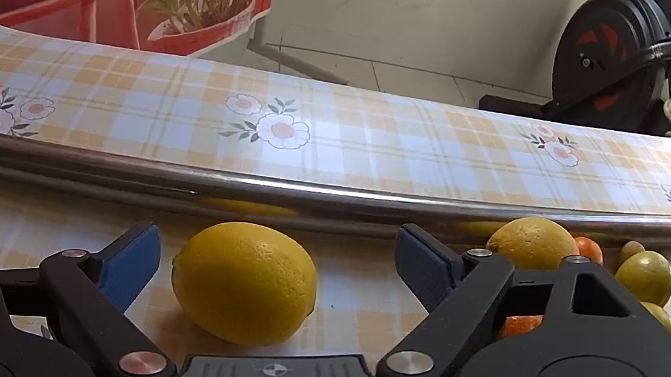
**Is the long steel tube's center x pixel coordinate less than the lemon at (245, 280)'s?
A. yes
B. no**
A

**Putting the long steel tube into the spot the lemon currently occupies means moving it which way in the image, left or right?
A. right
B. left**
A

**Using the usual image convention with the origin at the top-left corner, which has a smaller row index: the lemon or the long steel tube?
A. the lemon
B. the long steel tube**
B

